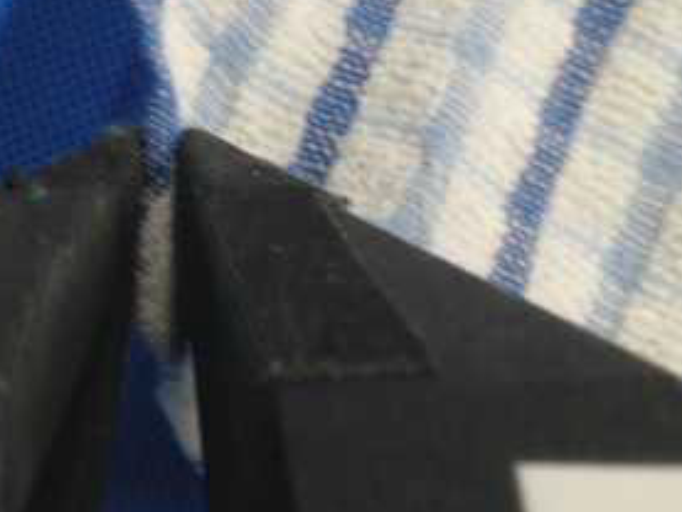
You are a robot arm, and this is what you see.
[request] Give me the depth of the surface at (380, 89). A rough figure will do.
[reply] 0.18 metres
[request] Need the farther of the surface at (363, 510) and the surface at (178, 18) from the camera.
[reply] The surface at (178, 18)
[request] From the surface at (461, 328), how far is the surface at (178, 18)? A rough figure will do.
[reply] 0.08 metres
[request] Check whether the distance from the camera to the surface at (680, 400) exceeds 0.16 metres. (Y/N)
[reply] N
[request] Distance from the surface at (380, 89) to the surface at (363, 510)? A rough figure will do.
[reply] 0.10 metres
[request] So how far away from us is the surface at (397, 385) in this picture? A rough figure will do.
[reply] 0.10 metres
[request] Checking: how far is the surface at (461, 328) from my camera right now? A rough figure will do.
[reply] 0.11 metres
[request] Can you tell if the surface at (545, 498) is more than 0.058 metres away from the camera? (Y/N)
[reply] Y
